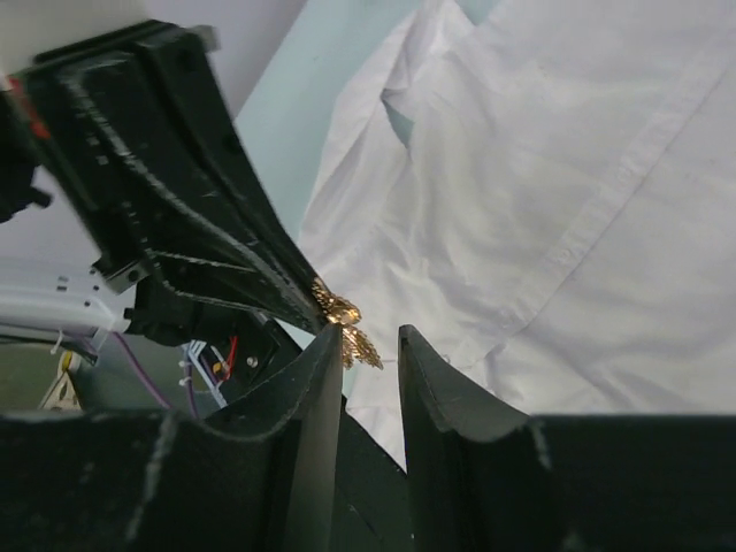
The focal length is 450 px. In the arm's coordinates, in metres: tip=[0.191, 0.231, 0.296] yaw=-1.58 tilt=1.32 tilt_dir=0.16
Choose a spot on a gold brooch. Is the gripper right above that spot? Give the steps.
Gold brooch: at (338, 309)
Where the gripper would land: (553, 402)
Offset right in the image ≈ -0.022 m
Offset up in the image ≈ 0.015 m
Image right, in the arm's axes = (cos(yaw), sin(yaw)) = (cos(-1.58), sin(-1.58)) = (-0.009, -1.000)
Image up, in the arm's axes = (-sin(yaw), cos(yaw)) = (1.000, -0.009)
Move = offset right · image right + offset up · image up = -0.022 · (-0.009, -1.000) + 0.015 · (1.000, -0.009) = (0.015, 0.022) m
Goal = tip + move = (0.191, 0.231) + (0.015, 0.022) = (0.206, 0.253) m
Distance to move = √(0.015² + 0.022²) = 0.027 m
Lined up (within 0.02 m)? 0.027 ≥ 0.02, so no
